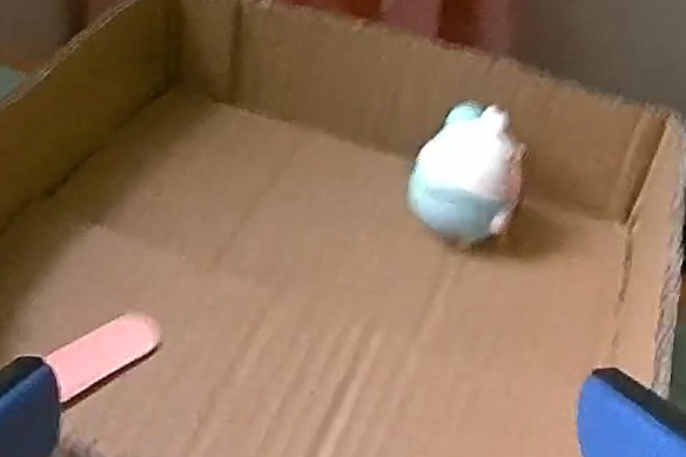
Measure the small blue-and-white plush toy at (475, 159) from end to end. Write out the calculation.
True size ≈ 5.7 cm
Endpoints: (442, 235), (498, 109)
Apparent size = √((498 − 442)² + (235 − 109)²) = 138 px
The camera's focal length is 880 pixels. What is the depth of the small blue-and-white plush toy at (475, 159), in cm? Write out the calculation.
Distance from the camera = focal length × true size ÷ apparent size = 880 × 5.7 ÷ 138 = 36.3 cm
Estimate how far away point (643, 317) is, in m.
0.295
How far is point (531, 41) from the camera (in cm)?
107.0
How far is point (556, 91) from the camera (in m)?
0.375
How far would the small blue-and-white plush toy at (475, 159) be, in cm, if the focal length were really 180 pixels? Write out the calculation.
Distance from the camera = focal length × true size ÷ apparent size = 180 × 5.7 ÷ 138 = 7.4 cm
